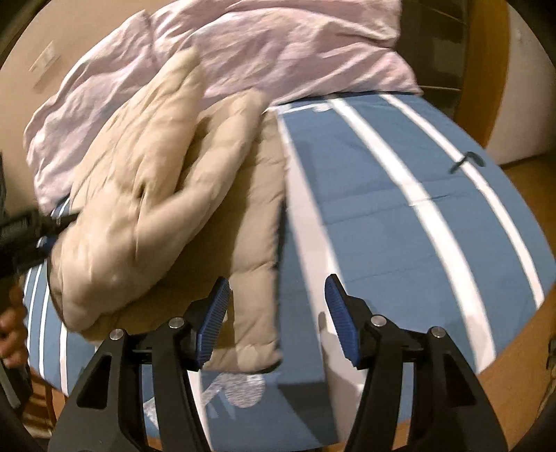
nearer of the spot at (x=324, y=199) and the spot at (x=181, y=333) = spot at (x=181, y=333)
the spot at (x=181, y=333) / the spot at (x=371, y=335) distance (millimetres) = 72
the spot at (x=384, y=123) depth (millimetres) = 294
